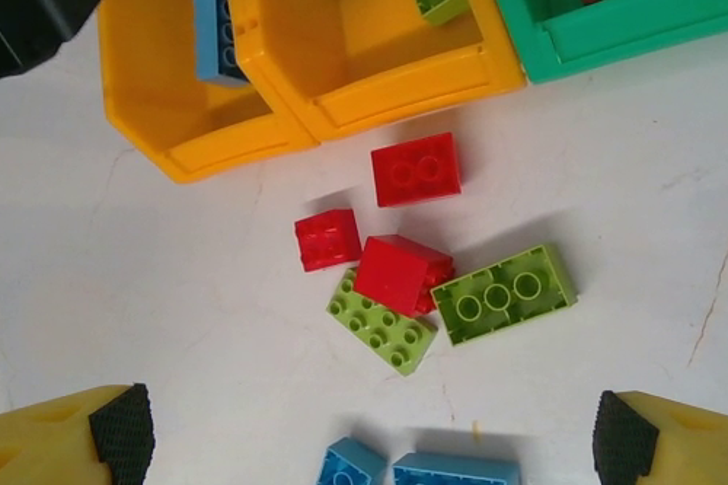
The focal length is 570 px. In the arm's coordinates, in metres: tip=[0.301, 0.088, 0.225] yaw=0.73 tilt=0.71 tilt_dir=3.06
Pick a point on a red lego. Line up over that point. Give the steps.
Red lego: pixel (399, 274)
Where the gripper would land: (595, 289)
Gap right in the picture ≈ -0.091 m
Gap up in the picture ≈ 0.005 m
Picture right, in the arm's axes = (cos(yaw), sin(yaw)) = (cos(0.73), sin(0.73)) = (0.745, 0.667)
Picture up, in the arm's axes = (-sin(yaw), cos(yaw)) = (-0.667, 0.745)
Move = gap right * picture right + gap up * picture up = -0.091 * (0.745, 0.667) + 0.005 * (-0.667, 0.745) = (-0.071, -0.057) m
Goal = tip + move = (0.301, 0.088) + (-0.071, -0.057) = (0.230, 0.031) m
Distance to move = sqrt((-0.071)^2 + (-0.057)^2) = 0.091 m
Lined up already (within 0.02 m)? 0.091 >= 0.02, so no
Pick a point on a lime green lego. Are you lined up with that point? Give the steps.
Lime green lego: pixel (395, 337)
Where the gripper would land: (595, 289)
Gap right in the picture ≈ -0.105 m
Gap up in the picture ≈ -0.032 m
Picture right, in the arm's axes = (cos(yaw), sin(yaw)) = (cos(0.73), sin(0.73)) = (0.745, 0.667)
Picture up, in the arm's axes = (-sin(yaw), cos(yaw)) = (-0.667, 0.745)
Move = gap right * picture right + gap up * picture up = -0.105 * (0.745, 0.667) + (-0.032) * (-0.667, 0.745) = (-0.057, -0.094) m
Goal = tip + move = (0.301, 0.088) + (-0.057, -0.094) = (0.244, -0.006) m
Distance to move = sqrt((-0.057)^2 + (-0.094)^2) = 0.110 m
Lined up (within 0.02 m)? 0.110 >= 0.02, so no
